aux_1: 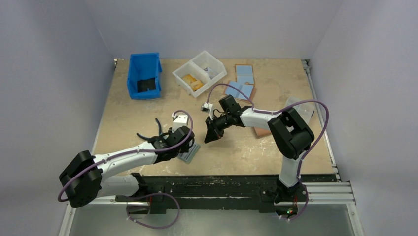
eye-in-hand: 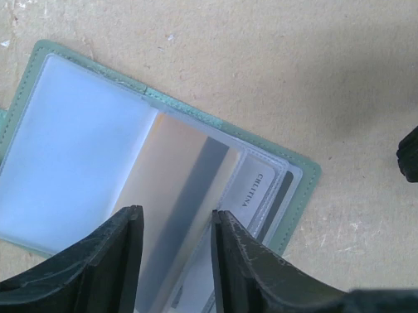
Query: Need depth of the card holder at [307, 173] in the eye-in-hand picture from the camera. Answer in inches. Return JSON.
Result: {"result_in": 7.8}
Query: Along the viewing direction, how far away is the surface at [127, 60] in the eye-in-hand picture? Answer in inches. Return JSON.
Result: {"result_in": 7.2}
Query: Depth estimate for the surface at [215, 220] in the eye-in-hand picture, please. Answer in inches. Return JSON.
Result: {"result_in": 5.2}
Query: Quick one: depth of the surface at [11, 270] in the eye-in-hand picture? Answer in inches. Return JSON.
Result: {"result_in": 7.5}
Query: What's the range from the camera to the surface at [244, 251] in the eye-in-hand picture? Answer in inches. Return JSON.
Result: {"result_in": 3.7}
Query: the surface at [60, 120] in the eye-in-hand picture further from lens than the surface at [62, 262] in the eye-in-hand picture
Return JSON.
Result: {"result": true}
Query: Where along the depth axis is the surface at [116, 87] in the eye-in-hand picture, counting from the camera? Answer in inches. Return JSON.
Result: {"result_in": 7.1}
